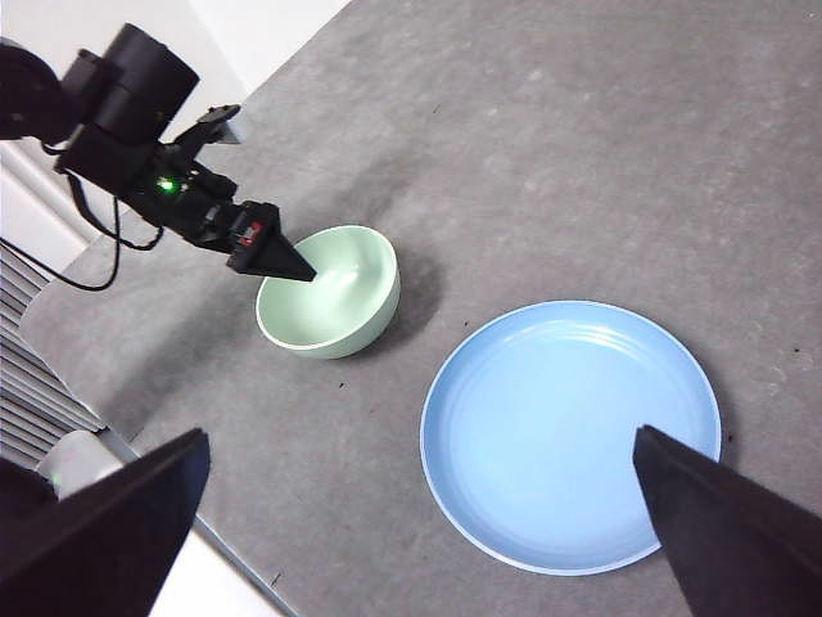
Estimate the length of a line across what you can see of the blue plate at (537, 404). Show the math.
True size ~ 19.8 cm
Edges: (486, 552), (644, 317)
Apparent size = sqrt((644 - 486)**2 + (552 - 317)**2) = 283 px
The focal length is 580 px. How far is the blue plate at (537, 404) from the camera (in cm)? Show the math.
Depth = focal length * true size / apparent size = 580 * 19.8 / 283 = 40.6 cm
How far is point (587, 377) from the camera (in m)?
0.431
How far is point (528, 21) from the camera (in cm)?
74.5
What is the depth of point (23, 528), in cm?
8.3
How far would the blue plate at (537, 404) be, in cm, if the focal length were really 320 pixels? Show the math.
Depth = focal length * true size / apparent size = 320 * 19.8 / 283 = 22.4 cm
